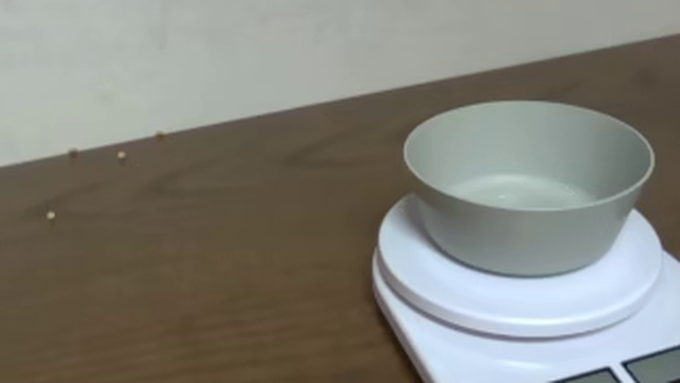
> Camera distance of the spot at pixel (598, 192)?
14.8 inches
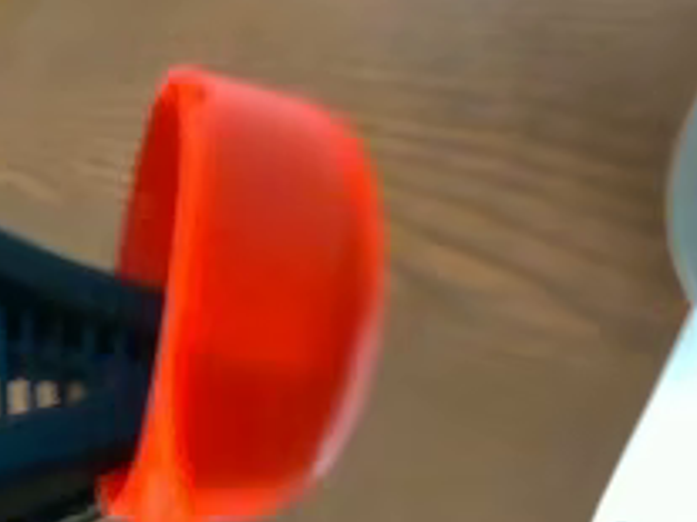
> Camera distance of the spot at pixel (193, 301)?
4.9 inches
